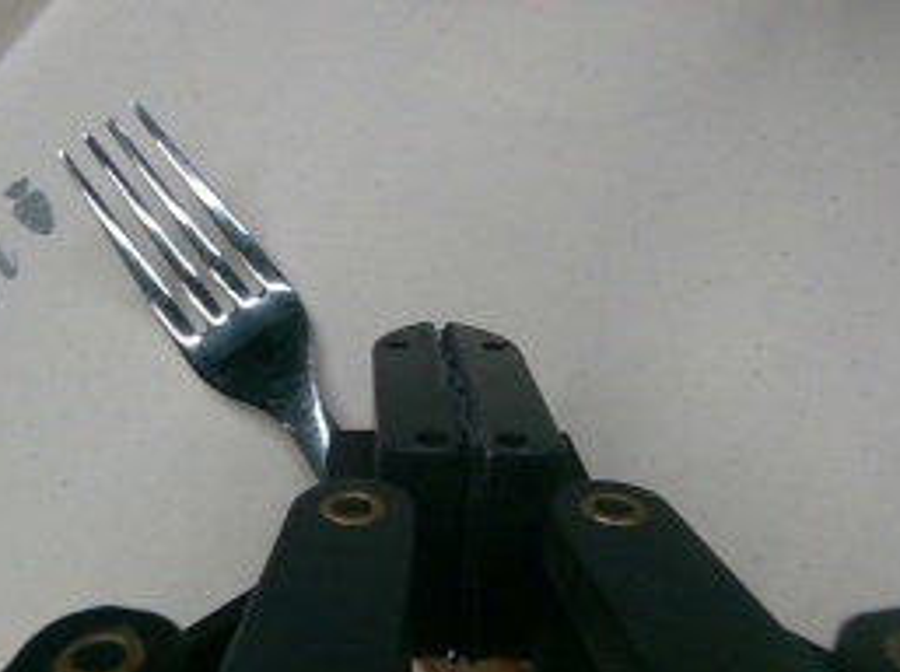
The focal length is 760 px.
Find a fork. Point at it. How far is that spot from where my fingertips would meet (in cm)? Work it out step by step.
Where the fingertips would meet: pixel (456, 433), depth: about 11.2 cm
Fork: pixel (246, 348), depth: about 14.4 cm
Ahead = object depth - fingertip depth = 14.4 - 11.2 = 3.2 cm
Right of the fingertips: about -3.7 cm
Down from the fingertips: about -1.6 cm
Distance = sqrt(ahead^2 + right^2 + down^2) = sqrt(3.2^2 + (-3.7)^2 + (-1.6)^2) = 5.1 cm
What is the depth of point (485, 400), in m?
0.09
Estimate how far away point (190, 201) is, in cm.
16.2
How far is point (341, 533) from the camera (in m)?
0.07
